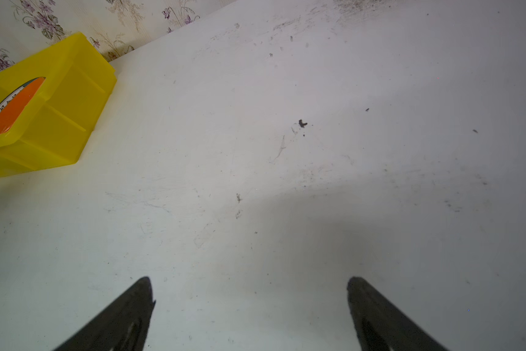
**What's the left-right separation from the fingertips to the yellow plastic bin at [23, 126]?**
33.1 centimetres left

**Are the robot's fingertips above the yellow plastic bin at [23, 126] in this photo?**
no

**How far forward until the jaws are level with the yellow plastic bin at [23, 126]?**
around 24.2 centimetres

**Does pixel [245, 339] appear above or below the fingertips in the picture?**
below

